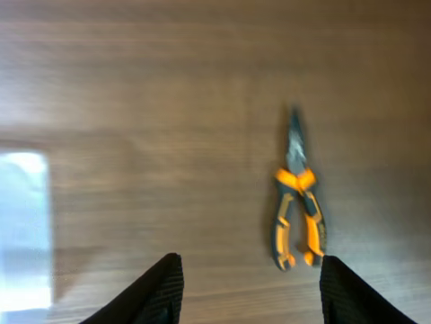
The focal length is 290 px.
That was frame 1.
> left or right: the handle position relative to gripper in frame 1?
right
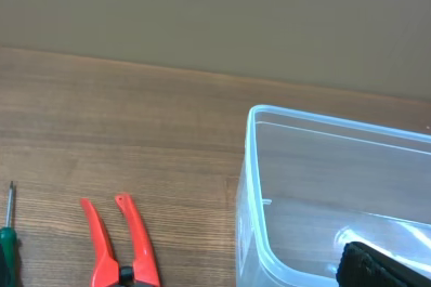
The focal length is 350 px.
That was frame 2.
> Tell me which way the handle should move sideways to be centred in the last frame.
right
